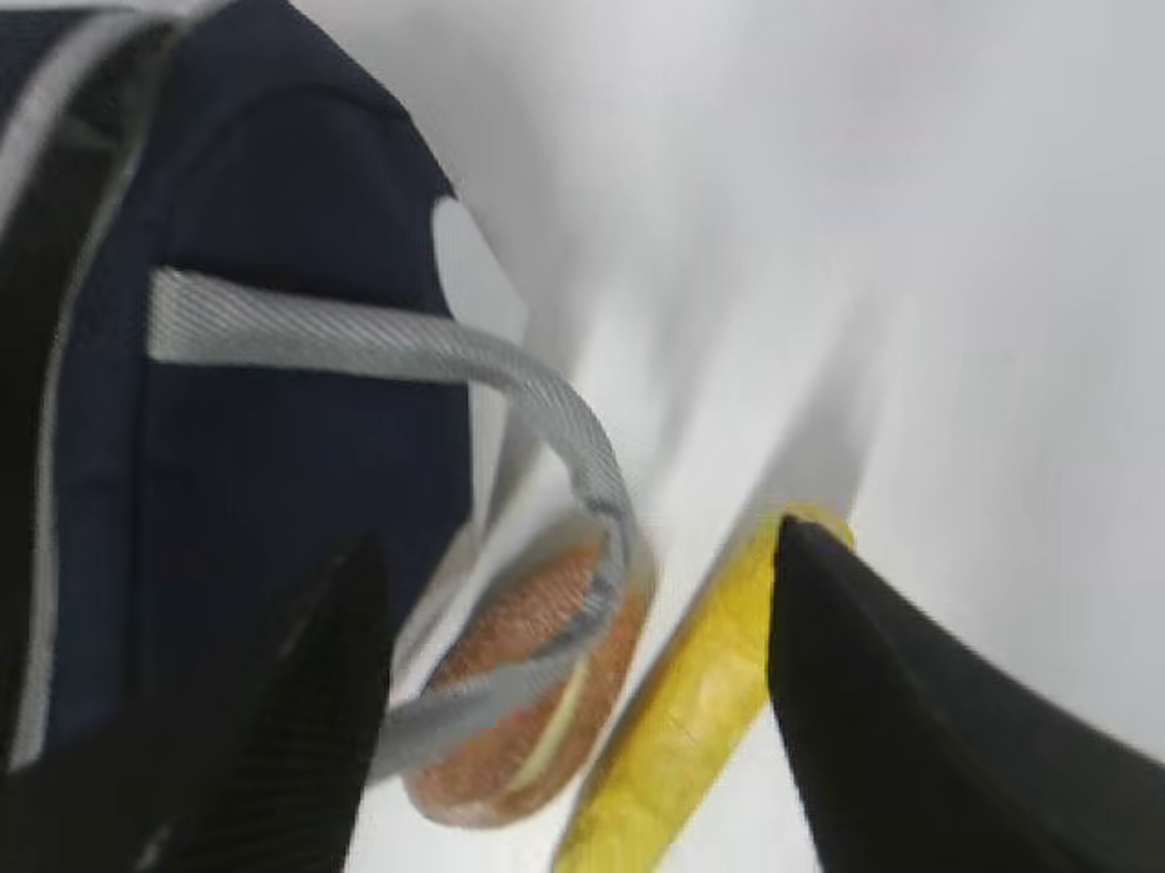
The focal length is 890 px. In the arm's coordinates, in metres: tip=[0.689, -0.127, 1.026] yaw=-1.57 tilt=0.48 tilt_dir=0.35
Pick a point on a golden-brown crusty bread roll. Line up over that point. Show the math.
Golden-brown crusty bread roll: pixel (512, 768)
Where the gripper would land: (672, 480)
Error right in the picture ≈ -0.053 m
Error up in the picture ≈ -0.097 m
Picture right, in the arm's axes = (cos(yaw), sin(yaw)) = (cos(-1.57), sin(-1.57)) = (0.001, -1.000)
Picture up, in the arm's axes = (-sin(yaw), cos(yaw)) = (1.000, 0.001)
Move = error right · picture right + error up · picture up = -0.053 · (0.001, -1.000) + (-0.097) · (1.000, 0.001) = (-0.097, 0.053) m
Target = tip + move = (0.689, -0.127) + (-0.097, 0.053) = (0.592, -0.074) m
Distance to move = √((-0.097)² + 0.053²) = 0.111 m
Already lined up (within 0.02 m)? 0.111 ≥ 0.02, so no
